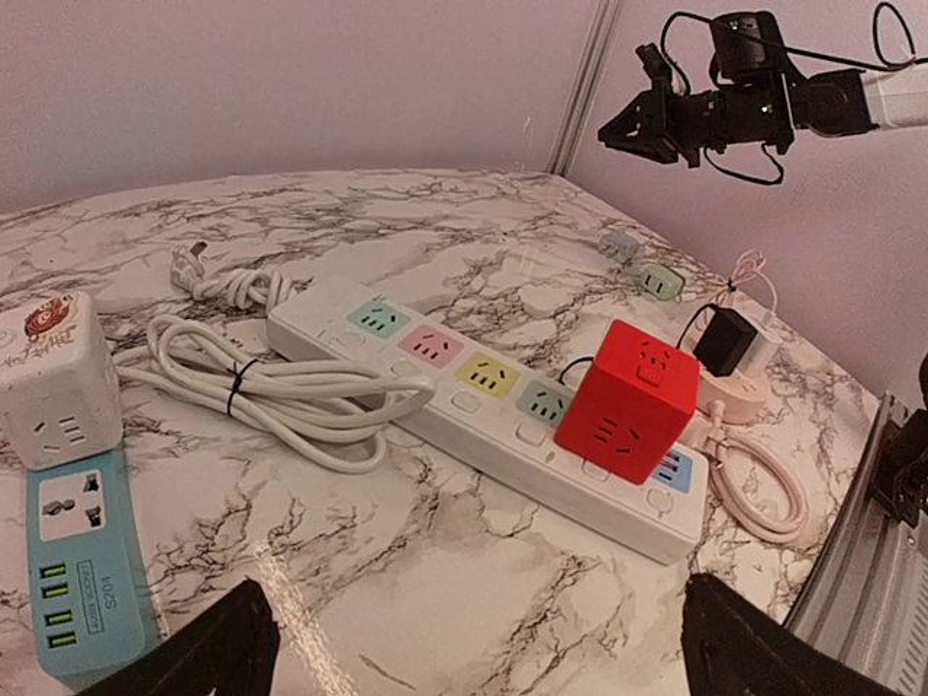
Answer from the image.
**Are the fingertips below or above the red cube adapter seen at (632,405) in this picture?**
The fingertips appear below the red cube adapter seen at (632,405) in the picture.

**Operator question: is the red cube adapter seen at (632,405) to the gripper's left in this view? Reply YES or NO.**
NO

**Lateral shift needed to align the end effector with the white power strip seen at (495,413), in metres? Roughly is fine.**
0.01 m right to line up with the white power strip seen at (495,413).

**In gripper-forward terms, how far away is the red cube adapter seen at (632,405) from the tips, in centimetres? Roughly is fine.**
Roughly 14 cm.

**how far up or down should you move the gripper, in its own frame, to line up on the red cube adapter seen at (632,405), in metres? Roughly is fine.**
The up/down move of the end effector in its own frame that lines it up with the red cube adapter seen at (632,405) is 0.03 m down.

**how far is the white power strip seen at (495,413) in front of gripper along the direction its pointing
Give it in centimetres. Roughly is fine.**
18 cm.

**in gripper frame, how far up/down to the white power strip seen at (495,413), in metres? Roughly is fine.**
The up/down offset of the white power strip seen at (495,413) from the tool axis, in the gripper's own frame, is 0.06 m down.

